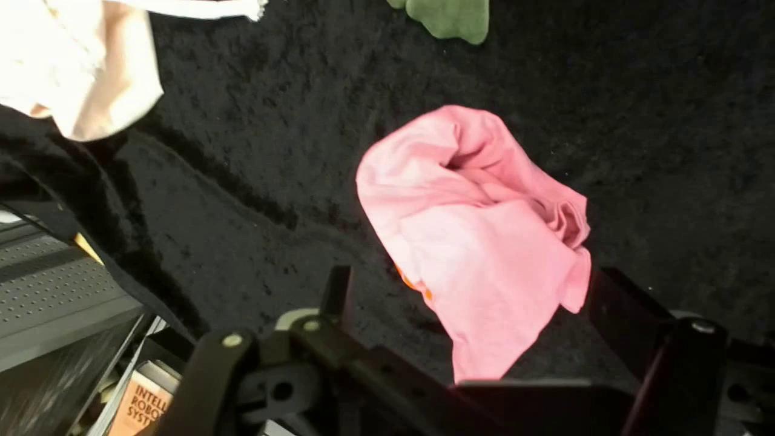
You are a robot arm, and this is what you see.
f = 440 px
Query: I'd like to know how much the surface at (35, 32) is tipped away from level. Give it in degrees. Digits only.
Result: 8
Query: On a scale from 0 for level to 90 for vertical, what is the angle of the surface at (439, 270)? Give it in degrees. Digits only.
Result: 18
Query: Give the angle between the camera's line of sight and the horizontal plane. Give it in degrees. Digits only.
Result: 74
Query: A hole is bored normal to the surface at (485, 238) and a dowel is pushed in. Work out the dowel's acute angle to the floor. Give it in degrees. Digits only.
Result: 52
